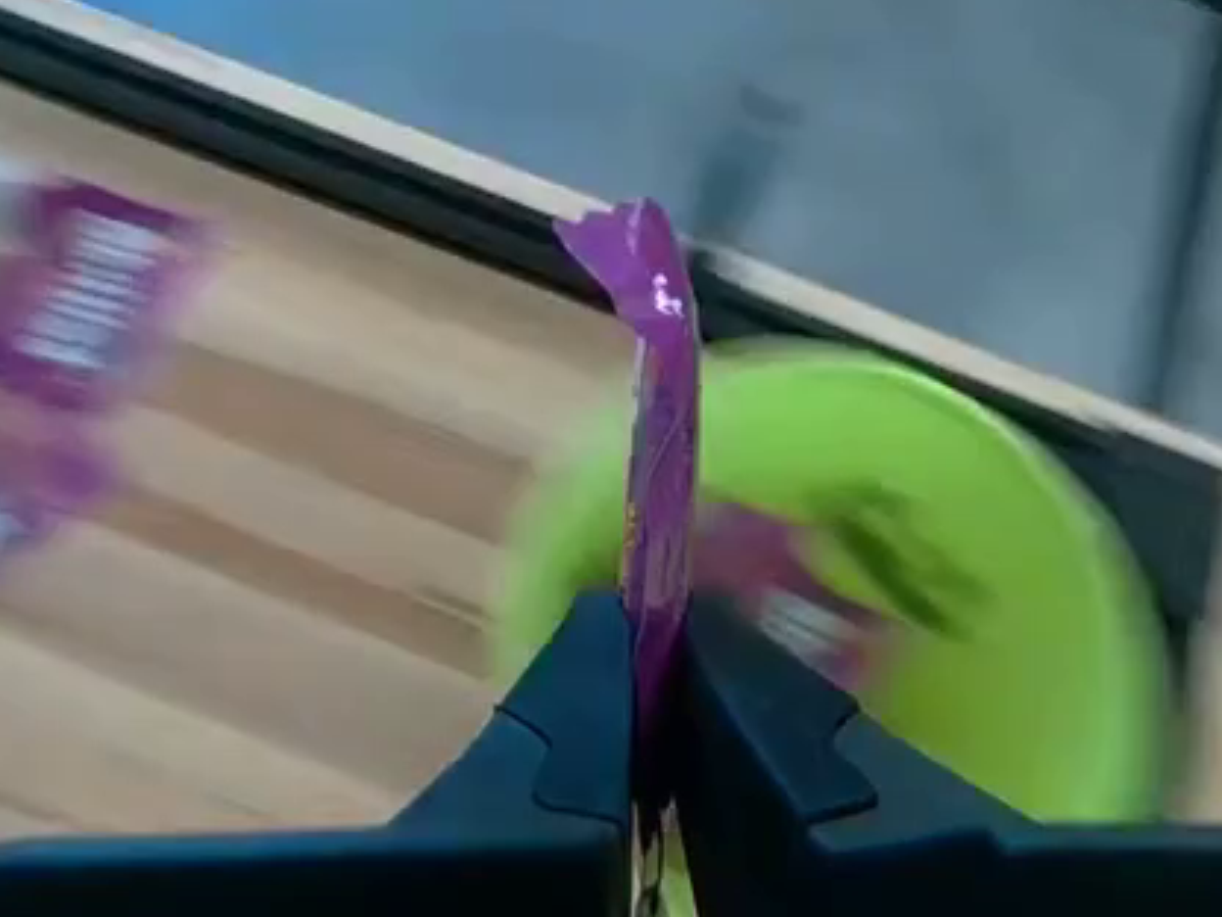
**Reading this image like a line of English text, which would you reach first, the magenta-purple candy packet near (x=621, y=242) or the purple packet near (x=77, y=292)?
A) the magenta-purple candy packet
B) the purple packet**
B) the purple packet

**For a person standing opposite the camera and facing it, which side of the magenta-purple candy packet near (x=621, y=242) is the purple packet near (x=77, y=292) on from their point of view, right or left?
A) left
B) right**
B) right

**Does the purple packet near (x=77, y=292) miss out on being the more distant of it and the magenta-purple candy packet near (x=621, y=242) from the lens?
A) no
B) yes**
A) no

